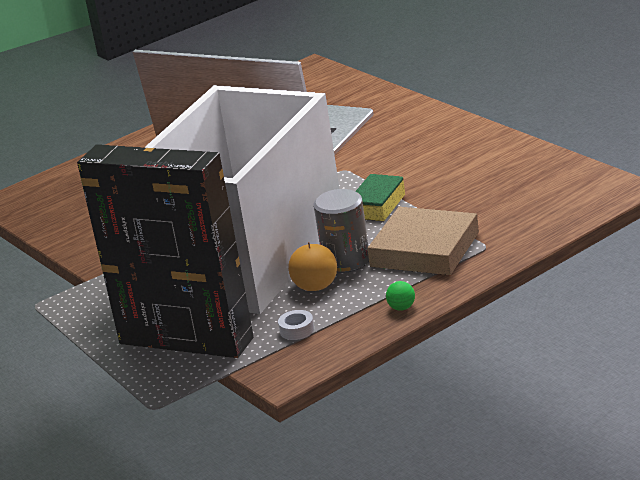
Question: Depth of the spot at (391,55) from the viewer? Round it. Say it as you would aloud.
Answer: Four hundred ninety-six centimetres.

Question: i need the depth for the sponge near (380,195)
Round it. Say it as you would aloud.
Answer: Two hundred sixty-one centimetres.

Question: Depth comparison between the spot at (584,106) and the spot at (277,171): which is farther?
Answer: The spot at (584,106).

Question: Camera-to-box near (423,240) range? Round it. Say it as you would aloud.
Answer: Two hundred forty-six centimetres.

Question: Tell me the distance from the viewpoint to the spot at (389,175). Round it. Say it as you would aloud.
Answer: Two hundred sixty-seven centimetres.

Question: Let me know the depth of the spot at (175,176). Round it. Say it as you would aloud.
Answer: Two hundred nineteen centimetres.

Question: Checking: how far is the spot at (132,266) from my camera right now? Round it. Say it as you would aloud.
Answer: Two hundred thirty centimetres.

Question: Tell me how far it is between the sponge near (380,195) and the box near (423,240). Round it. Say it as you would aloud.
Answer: Seventeen centimetres.

